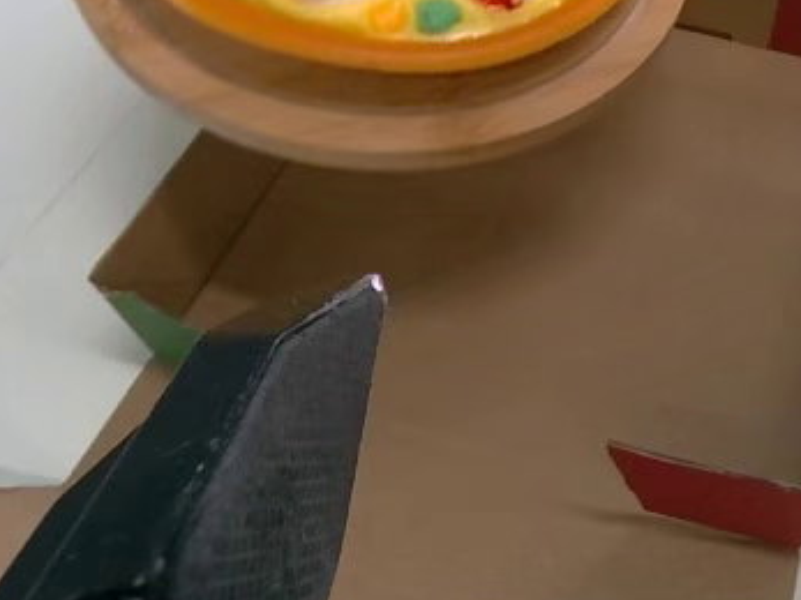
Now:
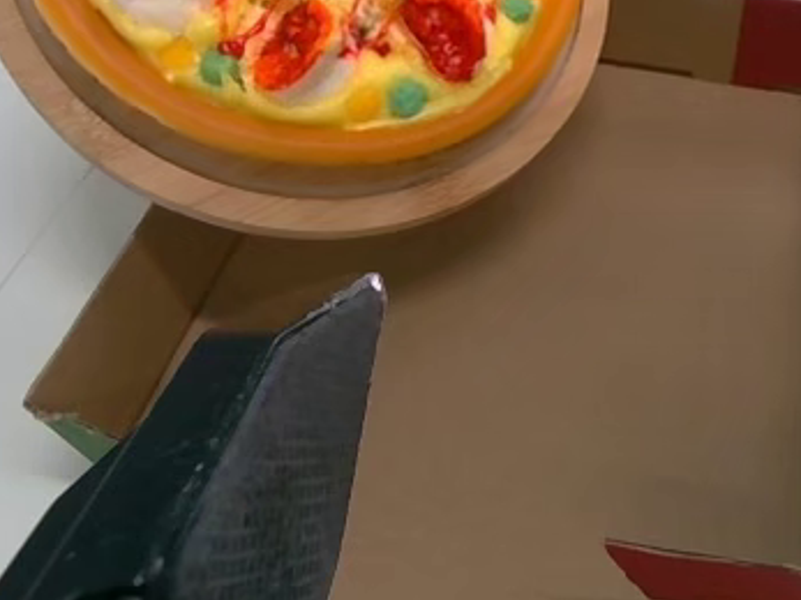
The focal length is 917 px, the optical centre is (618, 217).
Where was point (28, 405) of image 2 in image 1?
[93, 279]
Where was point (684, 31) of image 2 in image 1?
out of view
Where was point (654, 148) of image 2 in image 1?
[688, 103]
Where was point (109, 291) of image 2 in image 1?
[172, 187]
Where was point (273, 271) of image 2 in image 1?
[321, 187]
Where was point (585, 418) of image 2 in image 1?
[600, 344]
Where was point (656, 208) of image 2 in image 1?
[685, 159]
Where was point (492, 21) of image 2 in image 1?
out of view
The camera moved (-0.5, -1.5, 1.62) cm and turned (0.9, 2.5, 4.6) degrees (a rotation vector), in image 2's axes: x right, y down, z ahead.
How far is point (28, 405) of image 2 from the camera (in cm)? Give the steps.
In image 1: (93, 279)
Lens distortion: small
Corrected for the turn = (93, 279) rotated by (-0.9, -2.5, -4.6) degrees = (45, 340)
Shift in y = 340 - 405 = -65 px
Pixels from centre = 340 - 217 = 123 px
Depth = (focal length * move down - pixels from centre * move ahead) / shift = (917 * (-1.5) - 123 * 1.62) / (-65) = (-1375.5 - 199.26) / (-65) = -1574.76 / (-65) = 24.2 cm
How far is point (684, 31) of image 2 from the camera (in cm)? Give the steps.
In image 1: out of view, so can't triangulate
Estimated depth: about 35.9 cm
